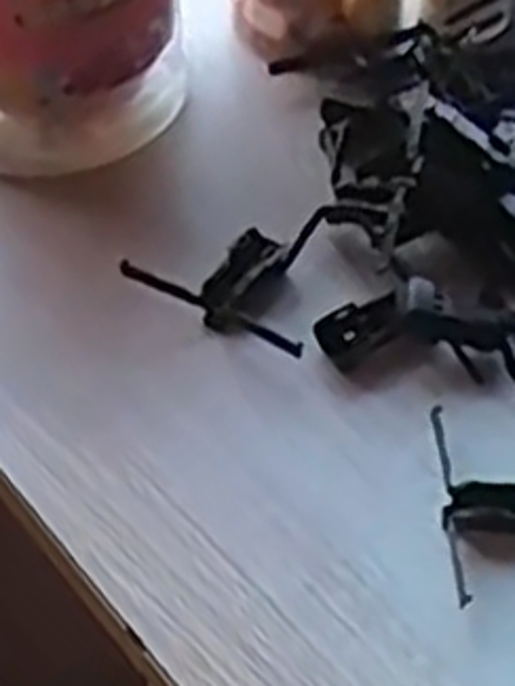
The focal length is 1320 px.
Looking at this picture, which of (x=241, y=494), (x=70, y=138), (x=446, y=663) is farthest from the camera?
(x=70, y=138)

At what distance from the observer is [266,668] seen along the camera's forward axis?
1.437 feet

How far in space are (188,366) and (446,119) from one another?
0.484 ft

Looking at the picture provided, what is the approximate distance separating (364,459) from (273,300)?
0.279 feet

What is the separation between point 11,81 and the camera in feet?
1.831

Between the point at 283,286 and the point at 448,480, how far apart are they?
4.72 inches

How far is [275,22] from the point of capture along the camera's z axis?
2.088 feet

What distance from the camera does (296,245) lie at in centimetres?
55.1

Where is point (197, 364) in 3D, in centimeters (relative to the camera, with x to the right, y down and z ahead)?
(-2.4, 0.9, 53.4)

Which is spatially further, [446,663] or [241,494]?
[241,494]

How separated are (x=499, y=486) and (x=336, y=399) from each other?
3.15 inches

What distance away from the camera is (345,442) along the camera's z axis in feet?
1.657

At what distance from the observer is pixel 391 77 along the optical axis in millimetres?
597

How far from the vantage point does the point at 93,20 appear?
1.805 feet

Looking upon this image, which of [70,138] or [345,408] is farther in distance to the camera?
[70,138]

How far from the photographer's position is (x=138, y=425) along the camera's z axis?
50.8 centimetres

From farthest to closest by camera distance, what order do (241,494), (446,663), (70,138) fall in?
(70,138)
(241,494)
(446,663)

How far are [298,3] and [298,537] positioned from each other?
29.2cm

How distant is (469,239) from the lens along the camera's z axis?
580 mm

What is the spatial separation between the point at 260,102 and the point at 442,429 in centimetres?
21.1

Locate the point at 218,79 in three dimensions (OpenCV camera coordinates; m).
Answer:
(-0.018, -0.123, 0.641)

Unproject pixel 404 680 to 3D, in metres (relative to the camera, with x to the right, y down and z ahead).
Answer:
(0.050, 0.115, 0.436)
